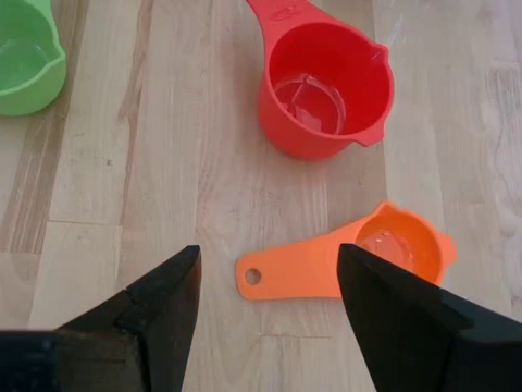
So how far away from us is the orange cup at (401, 245) in this picture?
[A] 15 centimeters [B] 25 centimeters [C] 9 centimeters
B
What's the distance to the red cup at (326, 89) from the camera position?
[A] 27 centimeters [B] 54 centimeters
A
Judge whether pixel (277, 225) lies more than 17 centimeters away from the camera.
[A] Yes [B] No
A
Find the distance between pixel (178, 364) and the camera.
[A] 23 centimeters [B] 13 centimeters [C] 8 centimeters [D] 5 centimeters
C
Depth reading at pixel (330, 121)?
[A] 27 centimeters [B] 41 centimeters [C] 61 centimeters
A
